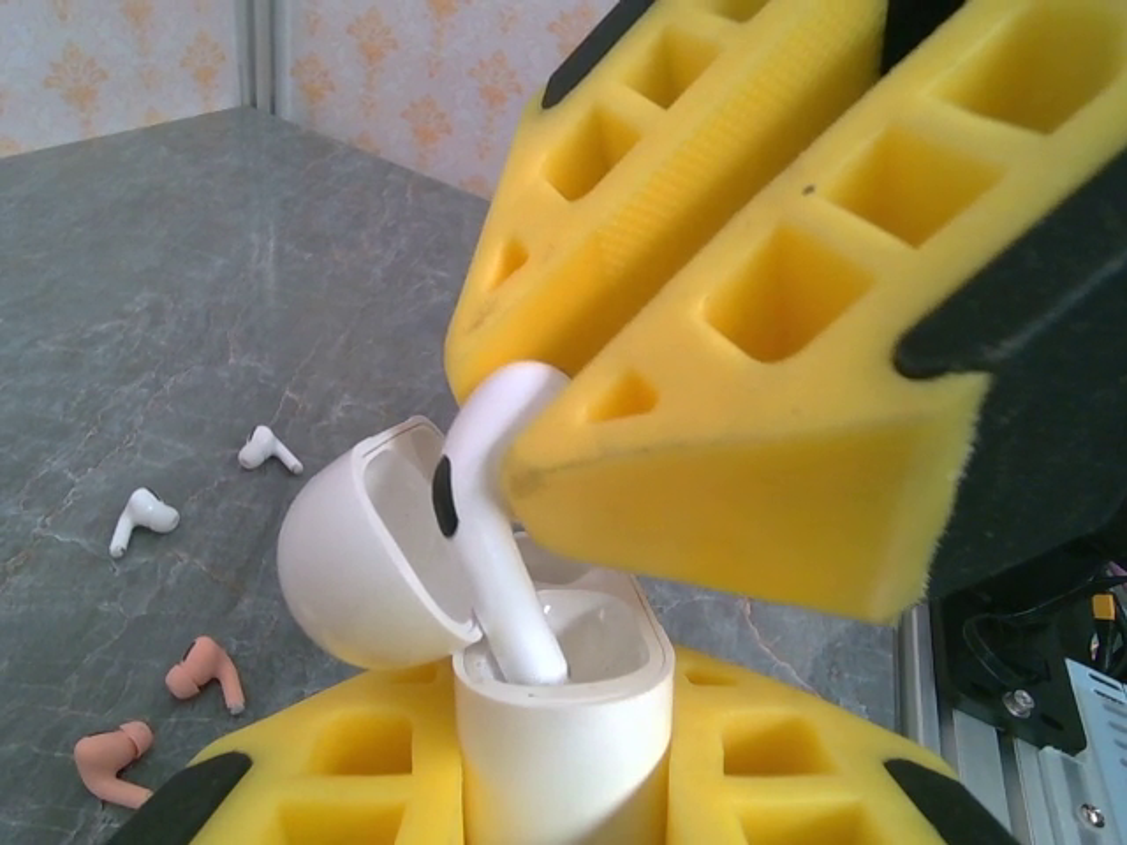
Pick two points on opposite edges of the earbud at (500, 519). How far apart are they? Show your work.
Physical size ≈ 2.8 cm
Edge pixels: (500, 370), (500, 671)
Apparent size = 671 − 370 = 301 px
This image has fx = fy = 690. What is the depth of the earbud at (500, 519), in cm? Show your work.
Distance = focal length × physical size / apparent size = 690 × 2.8 / 301 = 6.4 cm
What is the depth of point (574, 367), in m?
0.08
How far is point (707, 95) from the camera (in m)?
0.07
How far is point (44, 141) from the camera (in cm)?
58.0
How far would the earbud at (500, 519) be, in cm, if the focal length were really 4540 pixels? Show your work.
Distance = focal length × physical size / apparent size = 4540 × 2.8 / 301 = 42.2 cm
